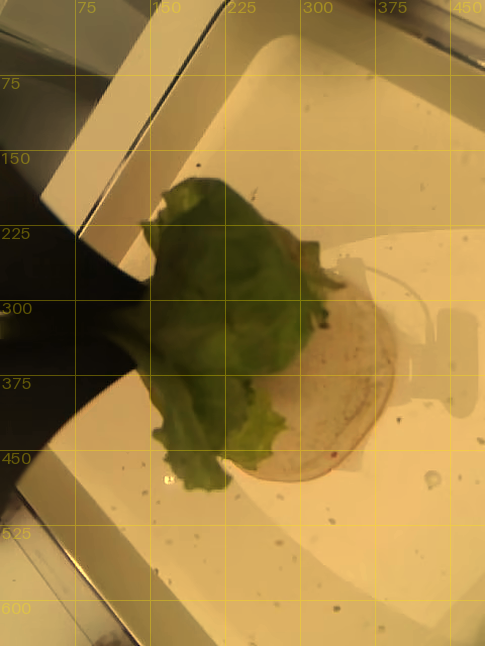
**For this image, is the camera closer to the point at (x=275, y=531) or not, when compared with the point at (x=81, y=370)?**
no

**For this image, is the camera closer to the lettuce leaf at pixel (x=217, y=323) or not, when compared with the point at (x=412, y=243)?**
yes

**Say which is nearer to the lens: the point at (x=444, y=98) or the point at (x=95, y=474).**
The point at (x=444, y=98), by the look of it.

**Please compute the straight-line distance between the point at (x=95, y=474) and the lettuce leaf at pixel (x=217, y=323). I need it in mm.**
Around 180 mm, point to point.

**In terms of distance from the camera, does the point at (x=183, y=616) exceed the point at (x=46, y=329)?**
yes

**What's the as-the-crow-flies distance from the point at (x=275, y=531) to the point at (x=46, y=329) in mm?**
I'd say 148 mm.

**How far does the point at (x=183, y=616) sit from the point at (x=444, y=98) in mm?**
They're about 243 mm apart.

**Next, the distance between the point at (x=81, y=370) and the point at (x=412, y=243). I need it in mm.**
The distance is about 154 mm.

